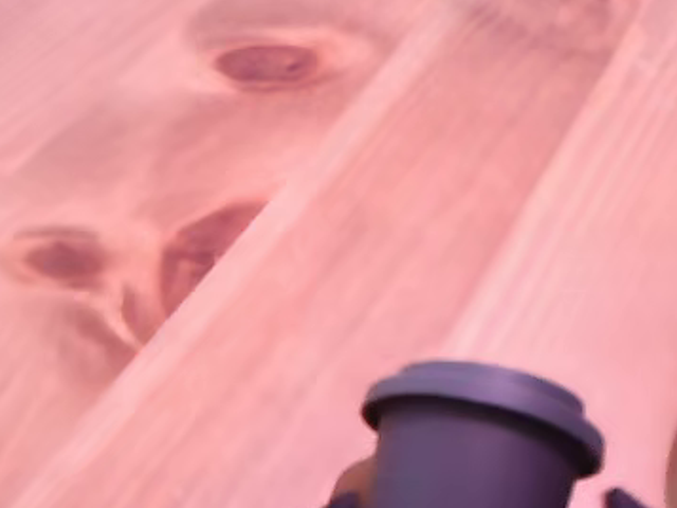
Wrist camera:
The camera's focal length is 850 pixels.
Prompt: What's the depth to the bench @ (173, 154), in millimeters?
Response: Approximately 186 millimeters.

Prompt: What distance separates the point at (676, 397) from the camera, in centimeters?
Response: Roughly 14.9 centimeters.

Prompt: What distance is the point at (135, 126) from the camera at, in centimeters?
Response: It's roughly 19.1 centimeters from the lens.

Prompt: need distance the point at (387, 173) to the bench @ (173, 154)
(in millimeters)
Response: Best guess: 44 millimeters.

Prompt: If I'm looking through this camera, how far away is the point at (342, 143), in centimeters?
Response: That's 19.0 centimeters.

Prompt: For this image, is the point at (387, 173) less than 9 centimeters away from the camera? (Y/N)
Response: N

